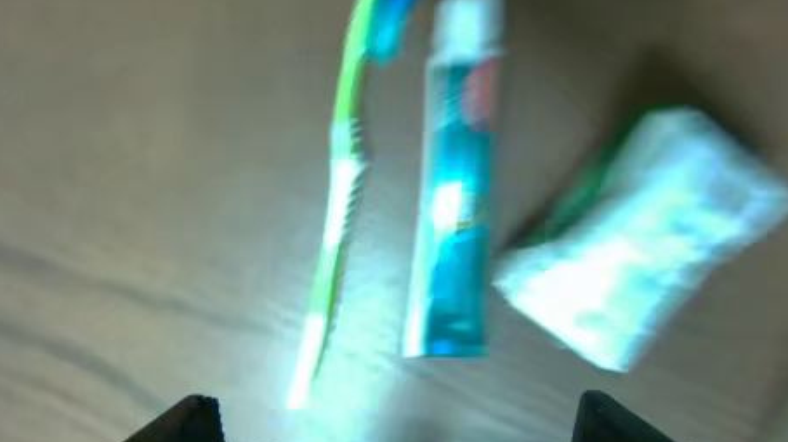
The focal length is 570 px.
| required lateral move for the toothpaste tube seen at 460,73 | right |
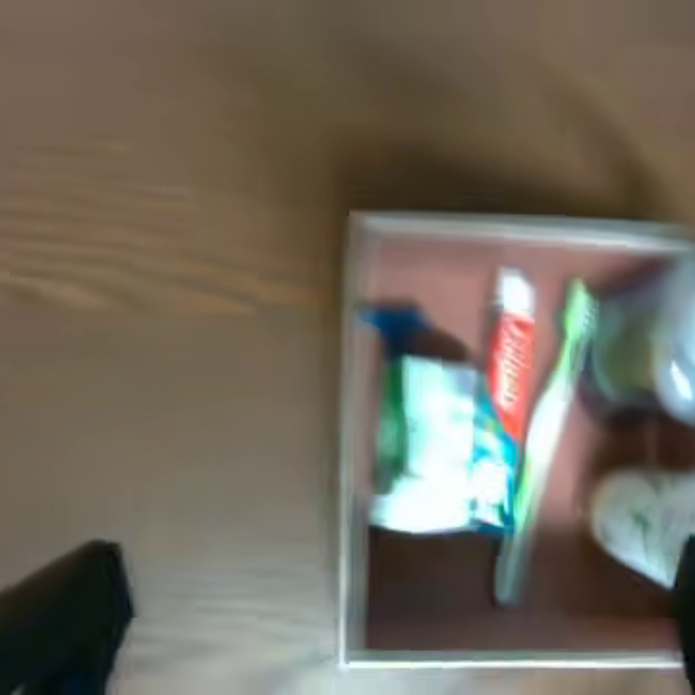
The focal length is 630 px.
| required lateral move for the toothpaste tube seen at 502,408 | right |
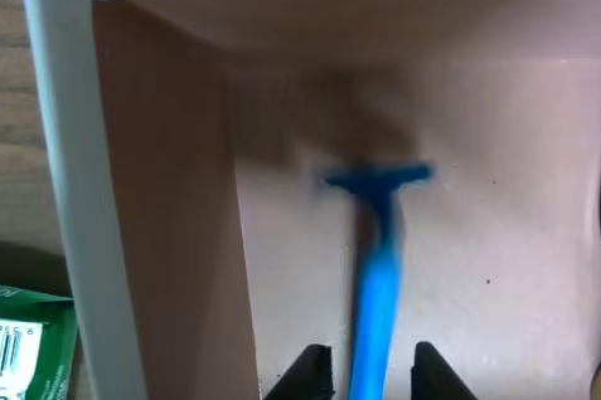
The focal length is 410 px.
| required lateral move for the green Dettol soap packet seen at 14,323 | left |
